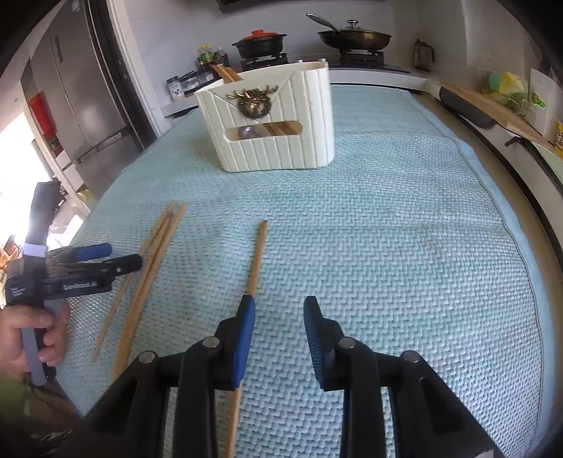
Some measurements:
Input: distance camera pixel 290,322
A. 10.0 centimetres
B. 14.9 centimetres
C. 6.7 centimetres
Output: B
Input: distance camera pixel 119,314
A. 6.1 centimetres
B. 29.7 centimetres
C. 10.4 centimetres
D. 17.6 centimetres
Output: D
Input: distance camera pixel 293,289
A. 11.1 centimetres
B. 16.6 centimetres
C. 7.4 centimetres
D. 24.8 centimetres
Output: B
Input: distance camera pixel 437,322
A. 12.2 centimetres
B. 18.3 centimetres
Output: A
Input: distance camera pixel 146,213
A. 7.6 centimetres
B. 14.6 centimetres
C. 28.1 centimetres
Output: C
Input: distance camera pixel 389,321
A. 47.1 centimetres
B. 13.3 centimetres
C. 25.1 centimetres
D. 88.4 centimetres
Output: B
